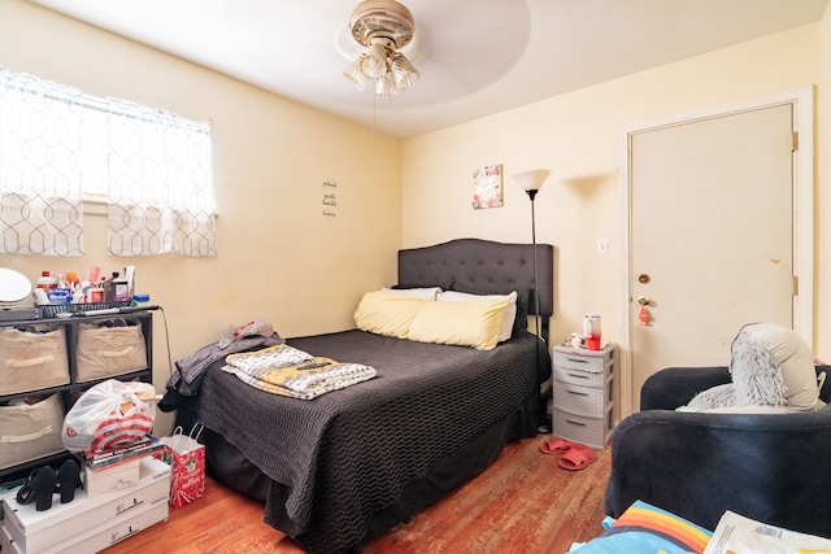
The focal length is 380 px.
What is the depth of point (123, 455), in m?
1.660
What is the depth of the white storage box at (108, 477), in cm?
162.9
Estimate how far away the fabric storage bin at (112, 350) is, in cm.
183.6
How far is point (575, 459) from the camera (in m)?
2.293
